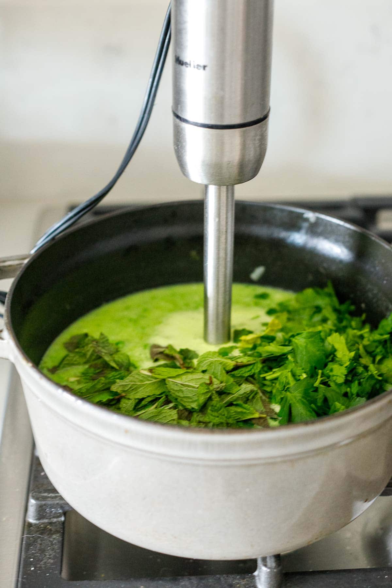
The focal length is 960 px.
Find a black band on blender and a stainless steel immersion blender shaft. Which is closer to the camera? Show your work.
Black band on blender: pixel (222, 126), depth ≈ 60.0 cm
Stainless steel immersion blender shaft: pixel (218, 262), depth ≈ 68.9 cm
Comparison: 60.0 < 68.9
Answer: black band on blender
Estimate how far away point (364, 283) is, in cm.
76.0
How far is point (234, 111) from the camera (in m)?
0.598
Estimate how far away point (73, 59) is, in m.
0.941
